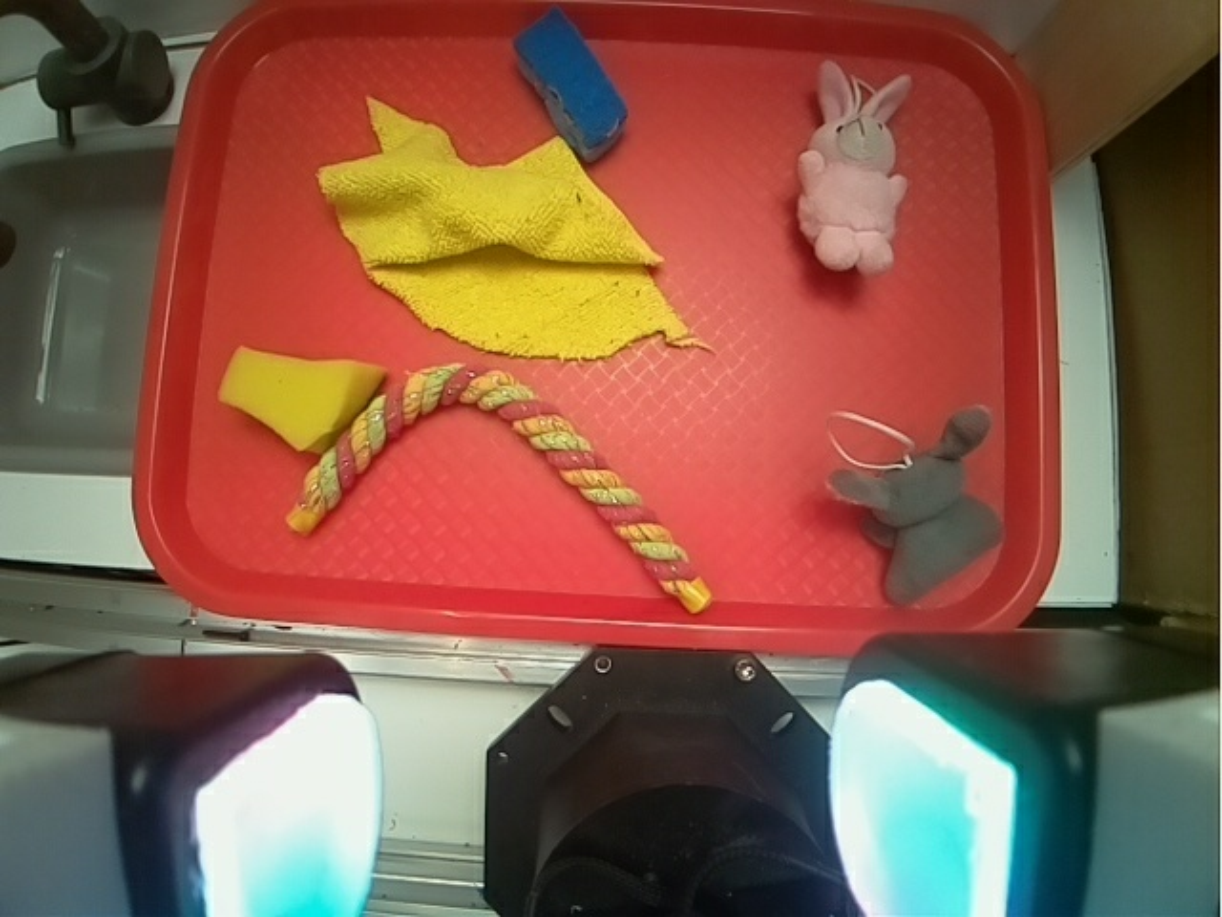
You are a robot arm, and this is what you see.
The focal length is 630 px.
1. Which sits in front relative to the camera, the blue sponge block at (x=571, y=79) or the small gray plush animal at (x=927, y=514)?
The small gray plush animal.
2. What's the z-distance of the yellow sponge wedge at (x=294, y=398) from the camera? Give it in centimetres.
27.8 cm.
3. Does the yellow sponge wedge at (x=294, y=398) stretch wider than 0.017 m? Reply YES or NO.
YES.
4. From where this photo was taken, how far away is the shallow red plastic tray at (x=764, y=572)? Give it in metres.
0.279 m.
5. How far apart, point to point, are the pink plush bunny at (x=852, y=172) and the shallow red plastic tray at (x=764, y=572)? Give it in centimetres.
17.5 cm.
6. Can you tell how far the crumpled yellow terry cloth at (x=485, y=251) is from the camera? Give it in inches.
11.4 in.
